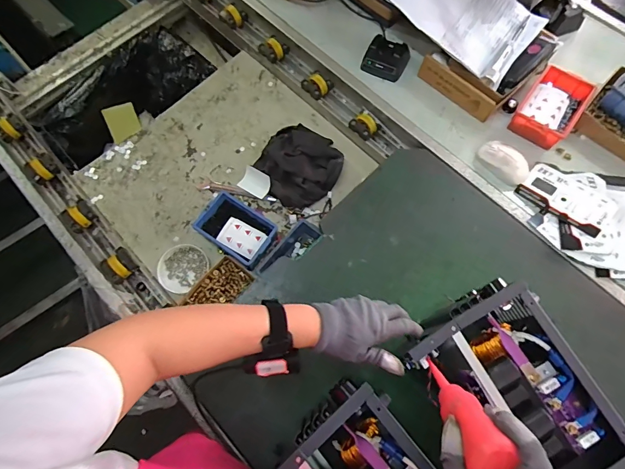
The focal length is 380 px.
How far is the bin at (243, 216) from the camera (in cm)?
74.7
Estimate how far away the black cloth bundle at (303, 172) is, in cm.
80.2
